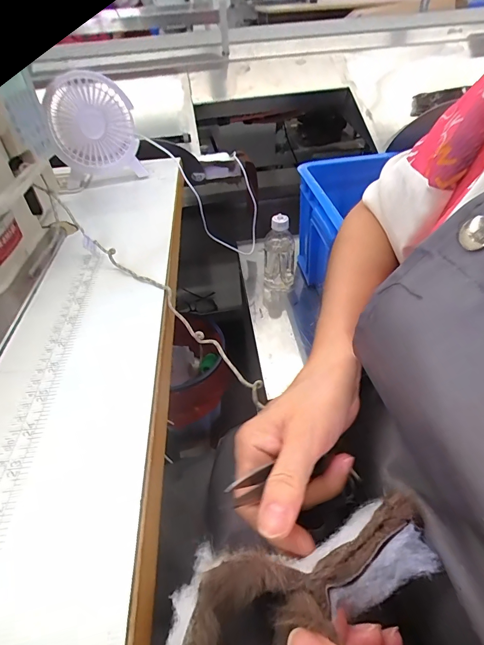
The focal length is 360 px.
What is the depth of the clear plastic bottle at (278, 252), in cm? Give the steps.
Opposite edges: (280, 213), (279, 291)
True size: about 15.4 cm
Apparent size = sqrt((280 - 279)^2 + (291 - 213)^2) = 78 px
Distance = focal length * true size / apparent size = 360 * 15.4 / 78 = 71.1 cm
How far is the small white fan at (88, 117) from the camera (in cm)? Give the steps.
Opposite edges: (94, 71), (94, 177)
True size: about 14.4 cm
Apparent size = 177 - 71 = 106 px
Distance = focal length * true size / apparent size = 360 * 14.4 / 106 = 48.9 cm
